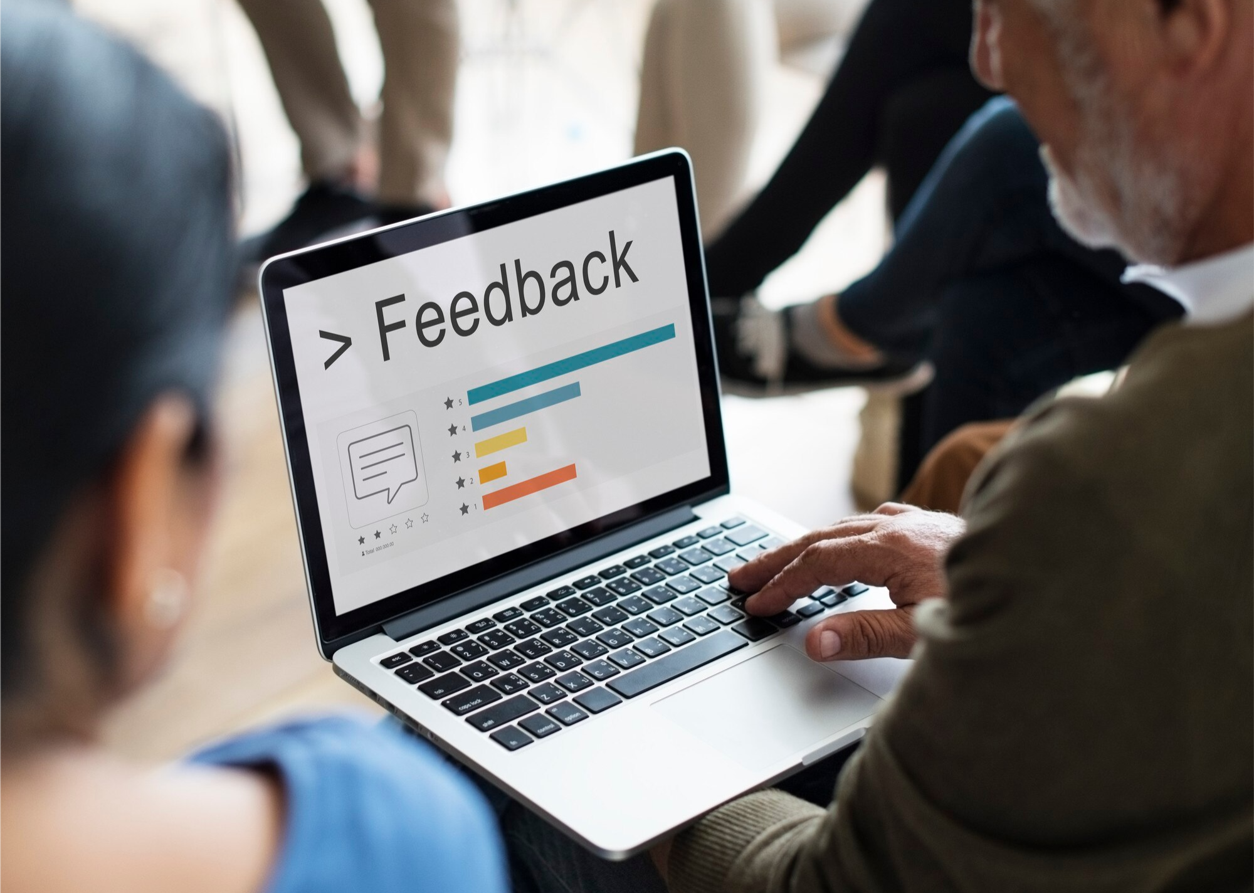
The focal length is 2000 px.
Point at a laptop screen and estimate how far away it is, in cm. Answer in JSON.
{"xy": [498, 390], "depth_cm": 119.0}
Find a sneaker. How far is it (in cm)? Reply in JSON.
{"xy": [785, 366], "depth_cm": 198.0}
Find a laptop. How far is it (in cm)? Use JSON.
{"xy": [547, 507], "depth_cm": 121.8}
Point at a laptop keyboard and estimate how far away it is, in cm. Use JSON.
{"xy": [600, 638], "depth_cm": 116.1}
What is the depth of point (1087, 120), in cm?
95.3
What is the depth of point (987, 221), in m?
1.756
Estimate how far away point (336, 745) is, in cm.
82.3
